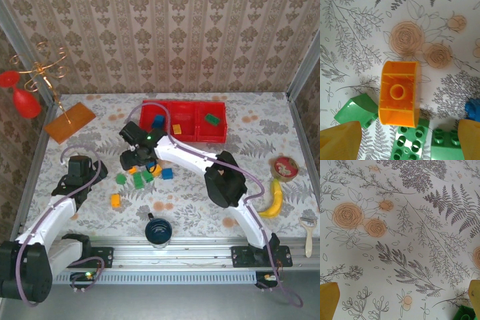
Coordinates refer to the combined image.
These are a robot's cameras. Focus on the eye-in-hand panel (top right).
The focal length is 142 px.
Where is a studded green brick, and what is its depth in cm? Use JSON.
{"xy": [410, 147], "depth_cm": 14.6}
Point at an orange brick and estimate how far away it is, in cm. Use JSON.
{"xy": [398, 94], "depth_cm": 12.7}
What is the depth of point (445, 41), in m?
0.153
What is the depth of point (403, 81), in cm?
12.9
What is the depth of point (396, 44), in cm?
16.5
